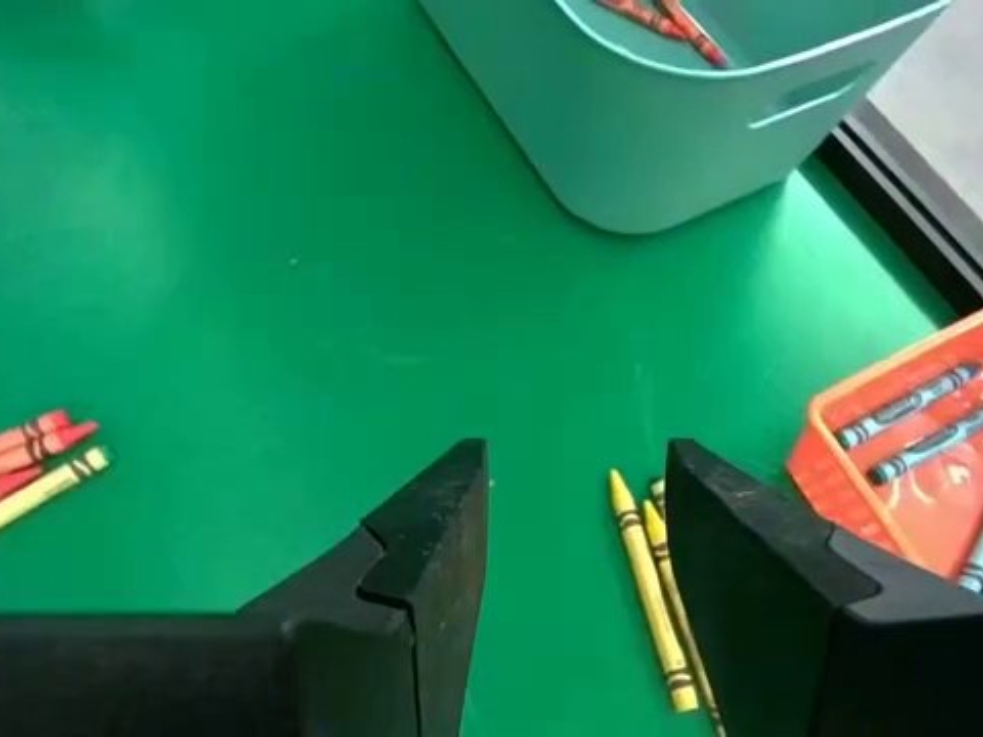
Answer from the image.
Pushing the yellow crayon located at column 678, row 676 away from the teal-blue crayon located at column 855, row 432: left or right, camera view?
Left.
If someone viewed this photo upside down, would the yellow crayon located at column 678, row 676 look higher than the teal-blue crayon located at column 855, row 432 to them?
Yes.
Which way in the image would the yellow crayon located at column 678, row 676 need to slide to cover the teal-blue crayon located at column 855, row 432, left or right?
Right.
